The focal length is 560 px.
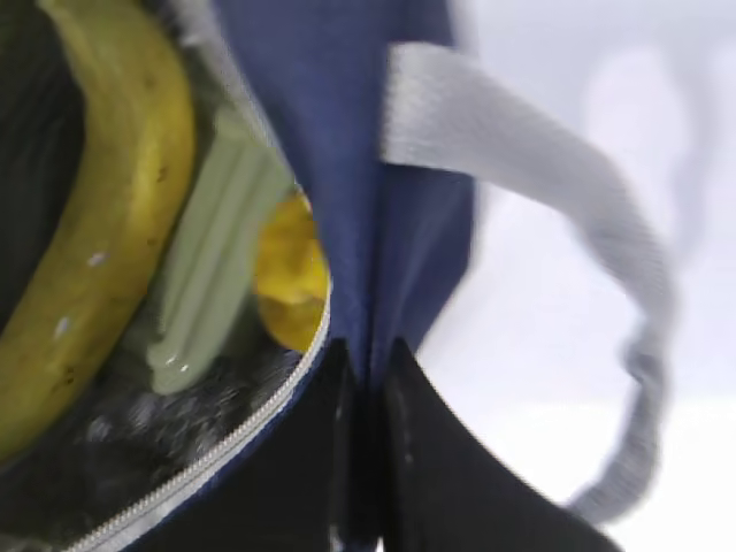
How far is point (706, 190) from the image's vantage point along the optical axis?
0.695ft

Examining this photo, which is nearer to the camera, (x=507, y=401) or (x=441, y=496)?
(x=441, y=496)

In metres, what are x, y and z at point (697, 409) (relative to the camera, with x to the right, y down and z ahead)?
(0.122, 0.058, 0.212)

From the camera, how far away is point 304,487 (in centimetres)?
6.8

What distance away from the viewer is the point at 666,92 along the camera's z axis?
220mm

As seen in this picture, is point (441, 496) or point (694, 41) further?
point (694, 41)

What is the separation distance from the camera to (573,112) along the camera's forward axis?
236 mm

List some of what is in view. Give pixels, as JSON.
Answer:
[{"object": "lunch box", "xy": [214, 277]}, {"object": "grey handle", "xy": [542, 174]}, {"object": "banana", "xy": [102, 217]}, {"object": "pear", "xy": [288, 269]}]

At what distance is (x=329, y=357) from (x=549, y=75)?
18.8 centimetres

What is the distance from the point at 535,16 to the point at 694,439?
0.183 m

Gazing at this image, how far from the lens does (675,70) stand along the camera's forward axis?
219 millimetres

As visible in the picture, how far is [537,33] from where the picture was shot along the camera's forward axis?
0.246m

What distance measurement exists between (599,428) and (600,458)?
12mm

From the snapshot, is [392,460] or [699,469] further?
[699,469]

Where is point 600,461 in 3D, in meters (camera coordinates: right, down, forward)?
(0.093, 0.084, 0.231)

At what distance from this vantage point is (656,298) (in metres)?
0.220

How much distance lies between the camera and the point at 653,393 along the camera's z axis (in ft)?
0.723

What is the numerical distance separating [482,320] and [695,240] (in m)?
0.089
